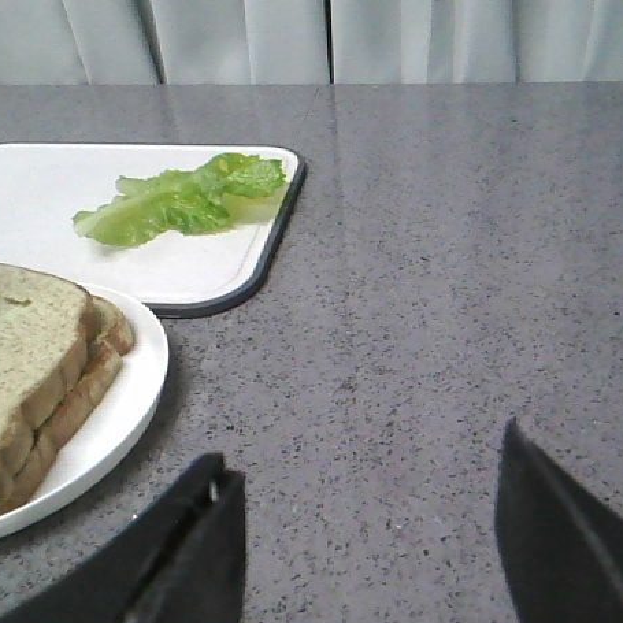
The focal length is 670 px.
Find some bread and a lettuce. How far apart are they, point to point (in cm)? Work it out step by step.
Bread: at (21, 348), depth ≈ 32.8 cm
Lettuce: at (188, 201), depth ≈ 48.7 cm
Offset in the image plane ≈ 10.5 cm
Depth offset = 48.7 − 32.8 = 15.9 cm
Straight-line distance = √(offset in the image plane² + depth offset²) = √(10.5² + 15.9²) = 19.1 cm
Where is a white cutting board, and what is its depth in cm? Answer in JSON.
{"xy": [3, 204], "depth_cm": 52.8}
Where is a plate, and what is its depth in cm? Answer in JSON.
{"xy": [118, 421], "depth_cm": 33.2}
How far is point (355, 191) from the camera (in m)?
0.54
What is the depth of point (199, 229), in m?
0.48
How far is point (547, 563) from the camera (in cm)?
9.0
